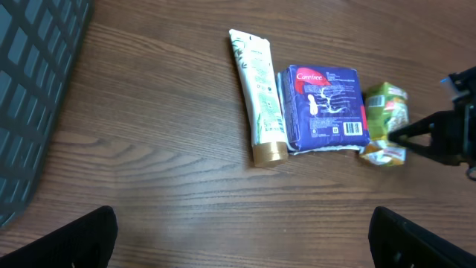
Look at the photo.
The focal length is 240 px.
How much lateral travel brings the tool tip in line with the tube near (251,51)?

Right by 0.7 inches.

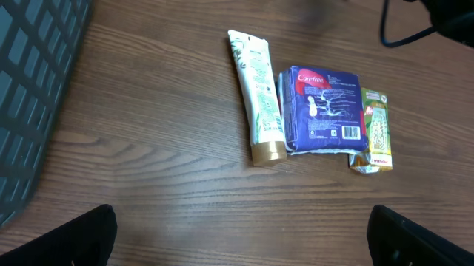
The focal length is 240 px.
How much lateral travel brings the tool tip in line with the printed barcode near (351,131)?

Right by 6.5 inches.

